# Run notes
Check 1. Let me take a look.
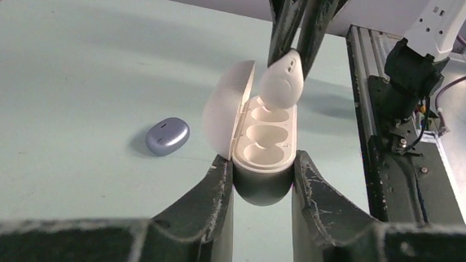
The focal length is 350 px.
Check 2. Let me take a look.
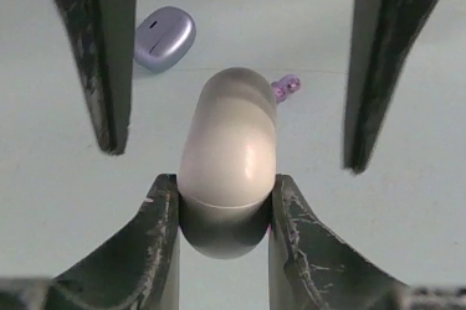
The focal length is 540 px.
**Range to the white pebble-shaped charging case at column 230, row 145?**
12.9 cm

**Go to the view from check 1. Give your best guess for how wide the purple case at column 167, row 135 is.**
6.3 cm

